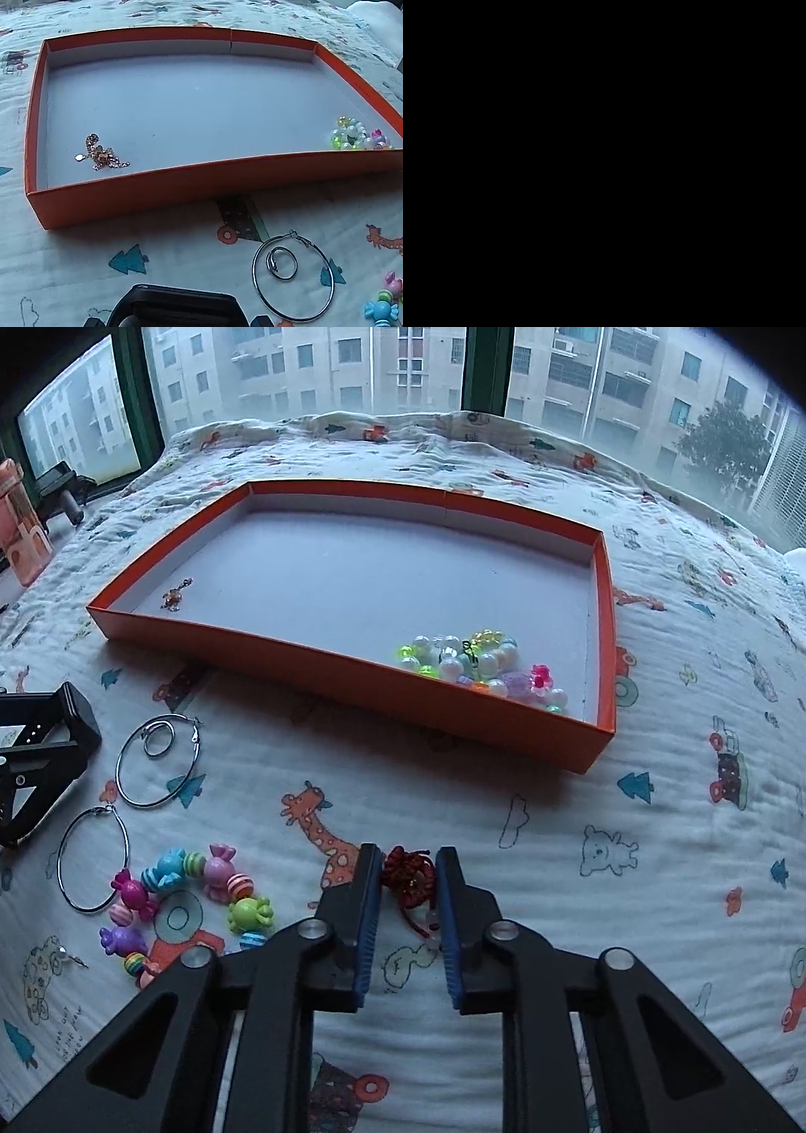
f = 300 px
The actual distance between the spot at pixel (366,248) and the spot at pixel (36,106) is close to 230 millimetres.
The actual distance between the spot at pixel (98,226) and the spot at pixel (375,79) is close to 439 millimetres.
The actual distance between the spot at pixel (56,149) and the spot at pixel (331,87) is close to 280 millimetres.
Along the camera's viewing axis, the spot at pixel (366,248) is 168 millimetres out.
Of the two, the spot at pixel (36,106) and the spot at pixel (62,277), the farther is the spot at pixel (36,106).
From the lens, the spot at pixel (375,79) is about 396 millimetres away.
